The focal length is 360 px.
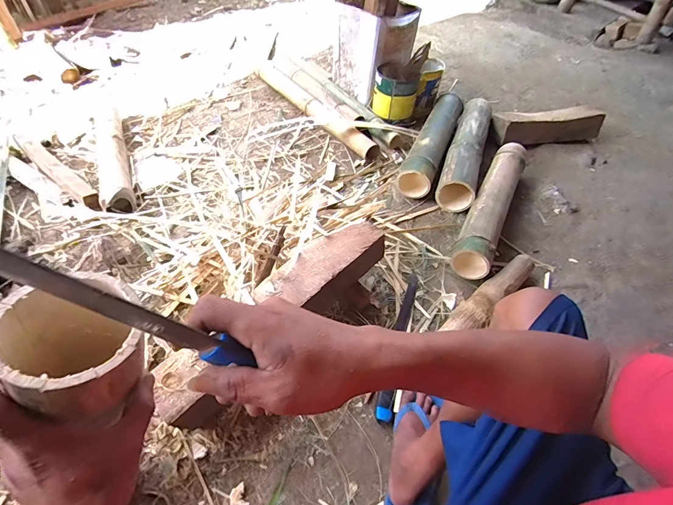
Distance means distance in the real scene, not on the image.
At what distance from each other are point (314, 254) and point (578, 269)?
0.822 metres

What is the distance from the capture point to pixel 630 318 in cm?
98.6

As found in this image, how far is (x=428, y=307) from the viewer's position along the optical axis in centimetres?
94.4

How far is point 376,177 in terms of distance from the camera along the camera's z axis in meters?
1.287

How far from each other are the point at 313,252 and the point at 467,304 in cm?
40.3

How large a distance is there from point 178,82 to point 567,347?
77.89 inches

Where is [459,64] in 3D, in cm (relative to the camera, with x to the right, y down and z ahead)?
(70.3, -108.0, 207.7)

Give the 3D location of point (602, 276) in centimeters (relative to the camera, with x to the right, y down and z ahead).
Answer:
(78.2, 7.1, 106.6)

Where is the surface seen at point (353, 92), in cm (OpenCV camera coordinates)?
(7.8, -71.9, 163.0)

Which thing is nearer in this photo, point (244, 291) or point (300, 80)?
point (244, 291)

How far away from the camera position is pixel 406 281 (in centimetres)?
98.0

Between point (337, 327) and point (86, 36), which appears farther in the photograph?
point (86, 36)

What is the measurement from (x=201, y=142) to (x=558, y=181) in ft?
4.418

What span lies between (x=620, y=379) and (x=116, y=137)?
151.8cm

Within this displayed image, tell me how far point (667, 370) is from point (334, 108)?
1.402 m

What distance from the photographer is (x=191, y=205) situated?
3.716 feet

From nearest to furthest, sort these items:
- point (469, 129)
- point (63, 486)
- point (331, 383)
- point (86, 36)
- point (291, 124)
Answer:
point (331, 383) < point (63, 486) < point (469, 129) < point (291, 124) < point (86, 36)

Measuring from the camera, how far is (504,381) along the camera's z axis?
0.287 meters

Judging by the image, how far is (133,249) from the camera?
0.984m

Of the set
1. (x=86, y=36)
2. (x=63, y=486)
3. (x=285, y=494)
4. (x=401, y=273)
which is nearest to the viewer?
(x=63, y=486)

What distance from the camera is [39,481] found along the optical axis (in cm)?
25.6

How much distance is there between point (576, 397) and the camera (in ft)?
0.969

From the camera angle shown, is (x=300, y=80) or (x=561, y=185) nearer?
(x=561, y=185)
